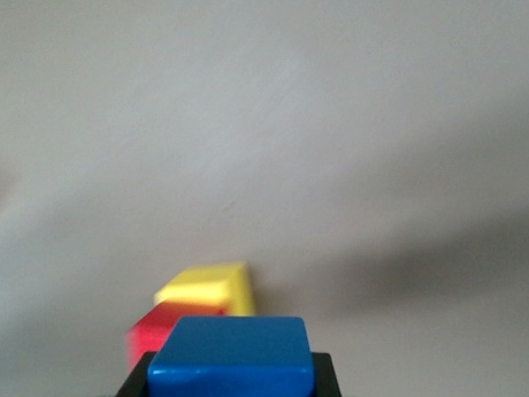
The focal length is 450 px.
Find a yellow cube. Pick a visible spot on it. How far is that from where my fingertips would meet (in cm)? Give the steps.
Where the fingertips would meet: pixel (239, 377), depth: about 16.4 cm
Yellow cube: pixel (217, 283), depth: about 30.4 cm
Forward = object depth - fingertip depth = 30.4 - 16.4 = 14.0 cm
Right of the fingertips: about -2.4 cm
Down from the fingertips: about -1.4 cm
Total distance = sqrt(forward^2 + right^2 + down^2) = sqrt(14.0^2 + (-2.4)^2 + (-1.4)^2) = 14.3 cm
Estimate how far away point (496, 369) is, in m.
0.326
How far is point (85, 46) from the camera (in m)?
0.343
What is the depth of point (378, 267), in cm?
32.9
